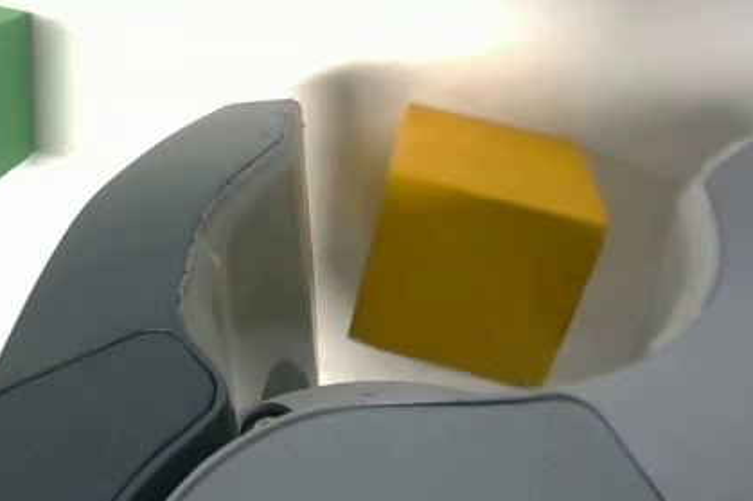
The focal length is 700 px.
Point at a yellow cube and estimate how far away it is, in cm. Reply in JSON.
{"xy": [491, 223], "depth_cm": 12.7}
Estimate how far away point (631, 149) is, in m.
0.154
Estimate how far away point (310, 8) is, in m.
0.158
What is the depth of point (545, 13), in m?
0.146
